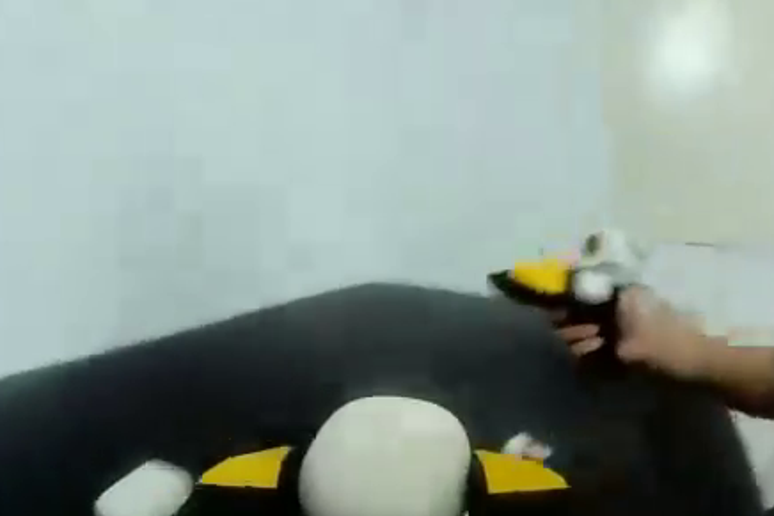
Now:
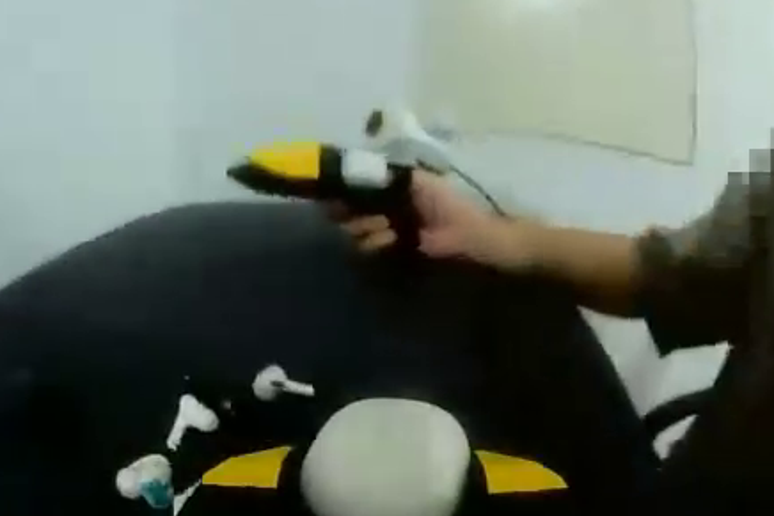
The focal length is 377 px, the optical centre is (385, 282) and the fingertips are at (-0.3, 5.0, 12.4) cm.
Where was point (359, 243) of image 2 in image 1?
[570, 347]
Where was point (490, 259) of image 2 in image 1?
[670, 367]
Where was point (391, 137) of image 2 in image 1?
[611, 264]
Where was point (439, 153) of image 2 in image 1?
[638, 272]
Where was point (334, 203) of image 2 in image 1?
[560, 312]
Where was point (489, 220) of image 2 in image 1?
[671, 331]
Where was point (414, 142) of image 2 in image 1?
[625, 265]
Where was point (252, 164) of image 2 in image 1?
[514, 277]
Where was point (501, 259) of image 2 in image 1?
[681, 369]
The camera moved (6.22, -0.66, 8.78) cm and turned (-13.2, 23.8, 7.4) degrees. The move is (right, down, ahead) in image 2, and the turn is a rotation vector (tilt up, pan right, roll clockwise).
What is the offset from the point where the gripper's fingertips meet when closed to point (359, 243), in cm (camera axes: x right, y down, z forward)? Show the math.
Same point in image 1: (570, 347)
Lens distortion: too large to triangulate
Estimated depth ≈ 33.9 cm
Right of the camera = (x − centre x) × depth ÷ focal length = (359 − 385) × 33.9 ÷ 377 = -2.3 cm
Down from the camera = (y − centre y) × depth ÷ focal length = (243 − 282) × 33.9 ÷ 377 = -3.5 cm
From the fingertips = (right, down, depth) − fingertips = (-2.3, -3.5, 33.9) − (-0.3, 5.0, 12.4) = (-2.0, -8.5, 21.5) cm
Would the fingertips close on that exact spot? no
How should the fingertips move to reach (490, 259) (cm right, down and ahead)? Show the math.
Same point in image 1: (670, 367)
Lens distortion: too large to triangulate
Estimated depth ≈ 33.2 cm
Right of the camera ≈ 9.6 cm
Down from the camera ≈ -2.0 cm
From the fingertips = (right, down, depth) − fingertips = (9.6, -2.0, 33.2) − (-0.3, 5.0, 12.4) = (9.9, -7.0, 20.8) cm
Would the fingertips close on that exact spot? no
